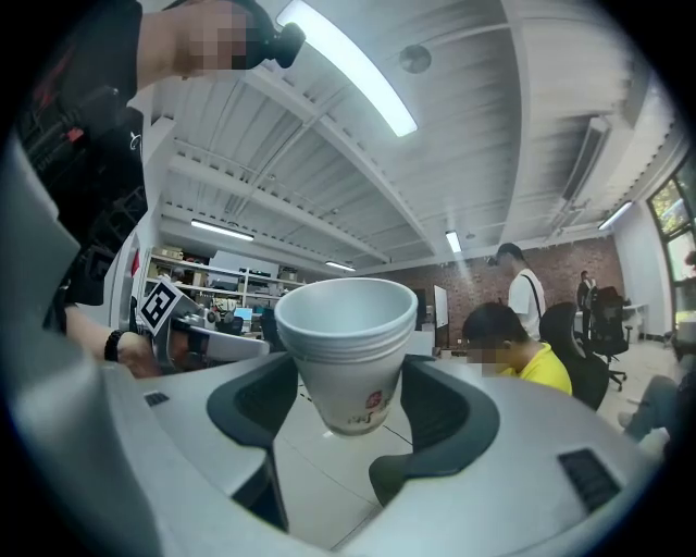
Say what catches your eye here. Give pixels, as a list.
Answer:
- nested paper cups [348,336]

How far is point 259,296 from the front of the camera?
3372mm

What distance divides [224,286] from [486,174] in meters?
5.018

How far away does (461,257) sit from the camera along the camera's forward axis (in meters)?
3.767

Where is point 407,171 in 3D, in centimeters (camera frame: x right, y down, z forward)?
(77.6, -133.1, 183.3)

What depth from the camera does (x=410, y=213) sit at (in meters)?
2.552

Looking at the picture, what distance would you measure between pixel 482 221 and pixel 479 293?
173.4 centimetres

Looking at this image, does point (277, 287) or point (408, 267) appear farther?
point (408, 267)

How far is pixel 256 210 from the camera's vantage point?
8.867 feet

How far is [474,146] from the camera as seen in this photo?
1275mm

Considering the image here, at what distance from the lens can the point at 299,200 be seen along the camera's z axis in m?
2.499

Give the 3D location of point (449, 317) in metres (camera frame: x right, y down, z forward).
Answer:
(2.634, 1.079, 3.734)

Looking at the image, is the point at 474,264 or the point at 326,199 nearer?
the point at 326,199

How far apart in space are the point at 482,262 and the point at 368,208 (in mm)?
3200

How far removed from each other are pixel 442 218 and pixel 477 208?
687 millimetres

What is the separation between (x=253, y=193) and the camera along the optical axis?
2077 millimetres

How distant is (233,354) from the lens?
13.3 centimetres

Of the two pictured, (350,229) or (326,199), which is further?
(350,229)
